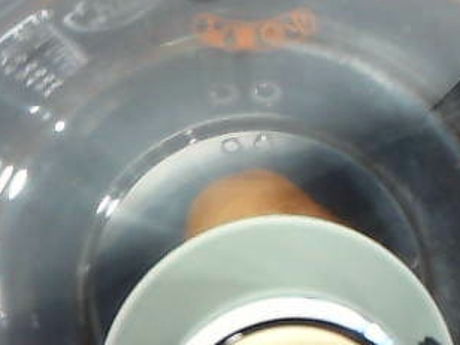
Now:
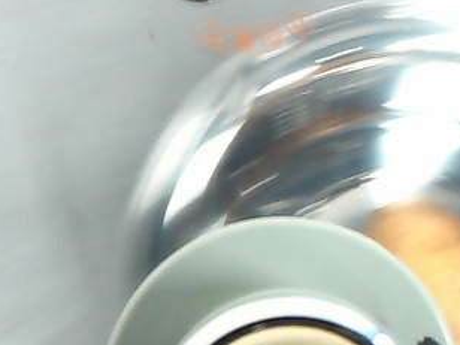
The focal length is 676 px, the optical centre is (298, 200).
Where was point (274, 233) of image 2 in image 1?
moved
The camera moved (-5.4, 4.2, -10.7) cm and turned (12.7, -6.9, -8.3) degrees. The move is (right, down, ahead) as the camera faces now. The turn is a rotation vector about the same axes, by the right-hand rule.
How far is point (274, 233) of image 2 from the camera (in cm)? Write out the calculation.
Match in image 1: it moved, so can't triangulate
Depth by eye: about 12.1 cm
